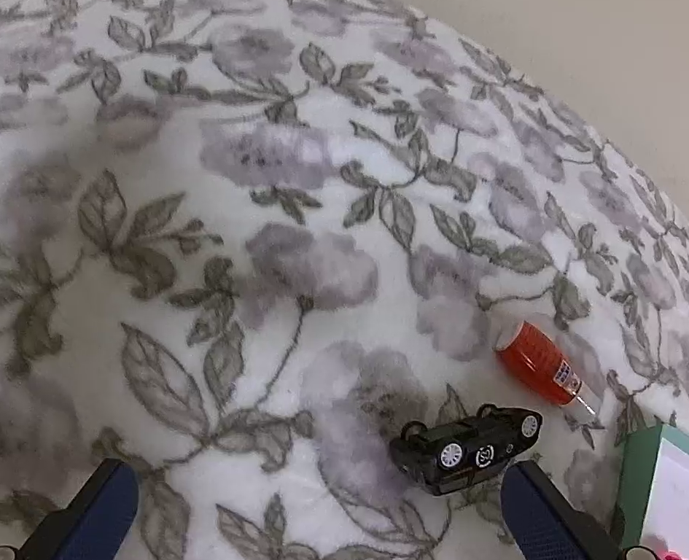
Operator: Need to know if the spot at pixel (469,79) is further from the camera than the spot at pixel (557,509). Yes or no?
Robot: yes
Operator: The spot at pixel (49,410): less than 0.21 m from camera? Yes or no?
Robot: yes
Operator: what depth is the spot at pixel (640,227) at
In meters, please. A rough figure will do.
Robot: 0.34 m
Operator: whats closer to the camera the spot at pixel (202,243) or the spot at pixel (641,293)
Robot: the spot at pixel (202,243)
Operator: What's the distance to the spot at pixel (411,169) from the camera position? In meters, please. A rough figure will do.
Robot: 0.26 m
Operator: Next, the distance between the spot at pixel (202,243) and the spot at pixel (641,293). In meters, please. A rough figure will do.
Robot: 0.32 m
